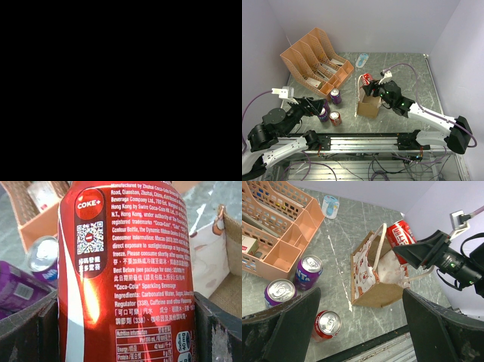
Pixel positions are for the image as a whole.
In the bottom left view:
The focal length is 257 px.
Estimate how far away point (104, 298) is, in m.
0.094
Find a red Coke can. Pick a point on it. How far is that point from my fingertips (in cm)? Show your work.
Where the fingertips would meet: at (136, 292), depth: about 14.9 cm
Red Coke can: at (124, 292), depth: about 9.4 cm
Forward = object depth - fingertip depth = 9.4 - 14.9 = -5.5 cm
Right of the fingertips: about -0.3 cm
Down from the fingertips: about -0.6 cm
Distance = sqrt(forward^2 + right^2 + down^2) = sqrt((-5.5)^2 + (-0.3)^2 + (-0.6)^2) = 5.5 cm
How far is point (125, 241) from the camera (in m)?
0.098
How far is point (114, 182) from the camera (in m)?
0.103
